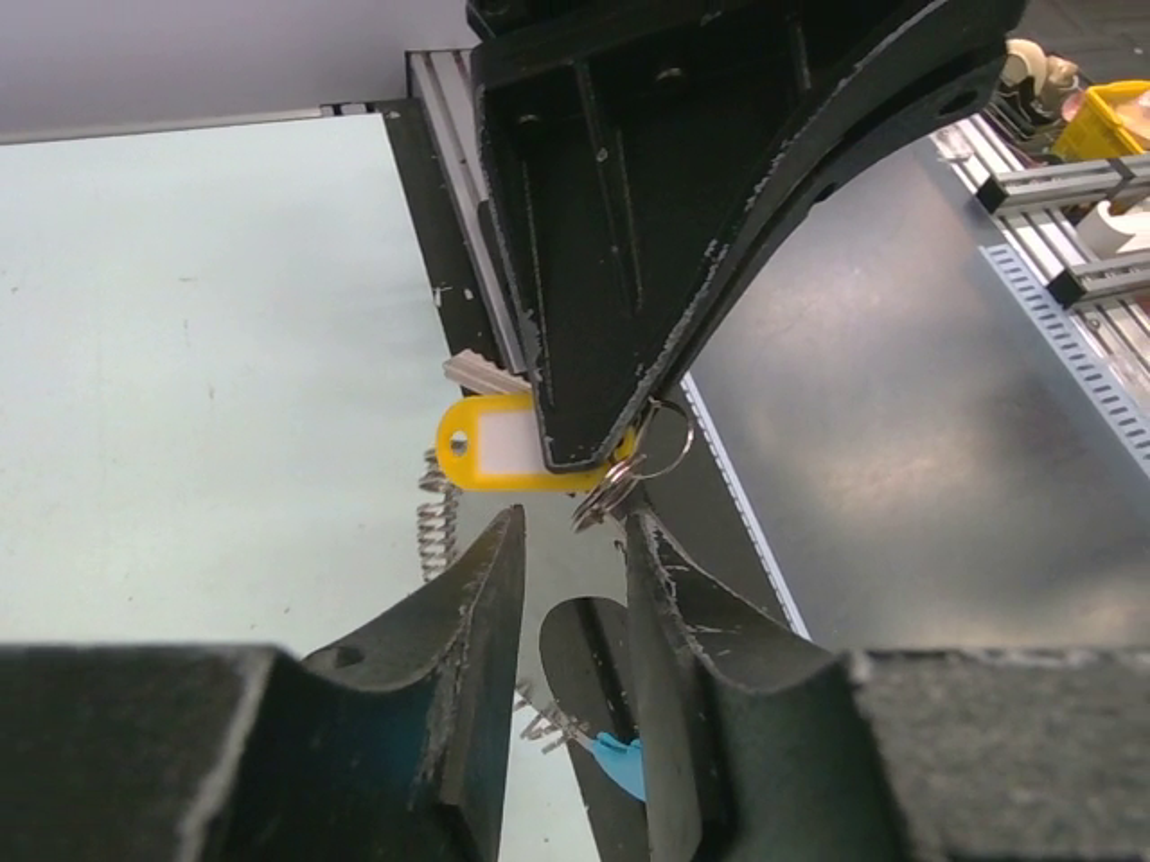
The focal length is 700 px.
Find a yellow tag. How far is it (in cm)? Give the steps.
Pixel: (489, 449)
Edges: (523, 394), (523, 489)
Size in the image = 489 - 394 = 95 px
Real size ~ 2.1 cm
Distance from the camera = focal length * real size / size in the image = 700 * 2.1 / 95 = 15.5 cm
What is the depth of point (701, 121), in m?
0.13
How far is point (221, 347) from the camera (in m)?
0.49
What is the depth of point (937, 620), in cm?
46.7
